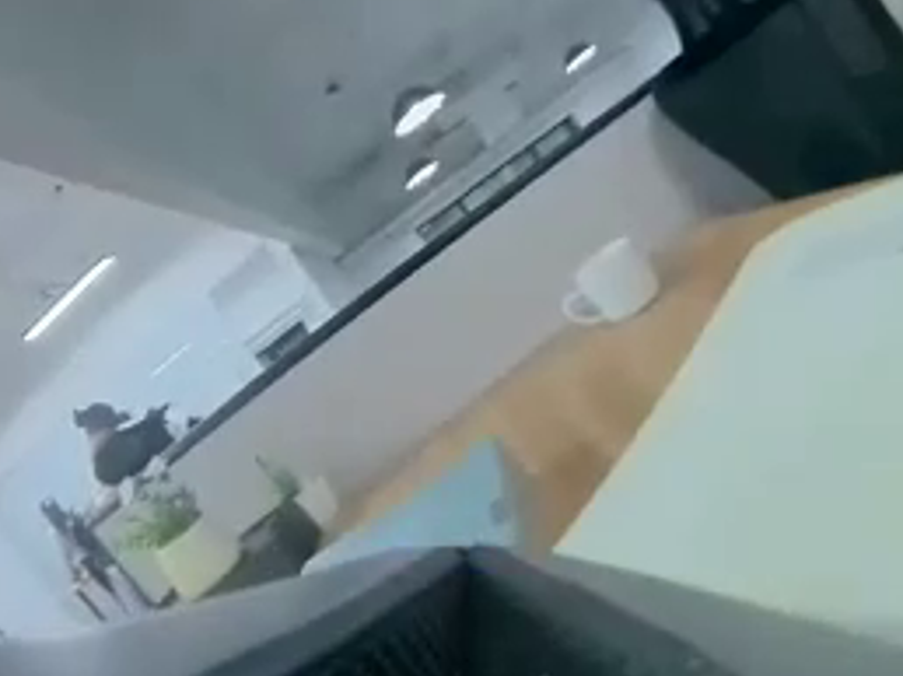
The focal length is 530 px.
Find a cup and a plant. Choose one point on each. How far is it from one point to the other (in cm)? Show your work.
Cup: at (614, 285), depth: about 68.9 cm
Plant: at (162, 509), depth: about 60.4 cm
Difference in the image plane: about 66.1 cm
Depth difference = 68.9 - 60.4 = 8.5 cm
Straight-line distance = sqrt(difference in the image plane^2 + depth difference^2) = sqrt(66.1^2 + 8.5^2) = 66.6 cm
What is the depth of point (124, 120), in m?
2.105
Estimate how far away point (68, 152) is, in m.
1.670
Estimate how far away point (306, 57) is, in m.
4.256
